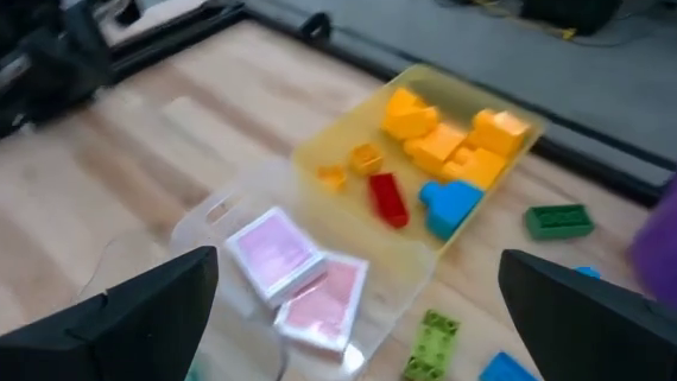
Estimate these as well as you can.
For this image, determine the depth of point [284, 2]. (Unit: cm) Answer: 274.3 cm
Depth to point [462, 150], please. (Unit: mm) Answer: 478 mm
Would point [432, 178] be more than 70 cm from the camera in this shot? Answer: No
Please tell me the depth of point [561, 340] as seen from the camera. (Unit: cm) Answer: 8.4 cm
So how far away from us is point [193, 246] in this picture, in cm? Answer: 40.9 cm
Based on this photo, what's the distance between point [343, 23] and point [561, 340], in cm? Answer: 273.1 cm
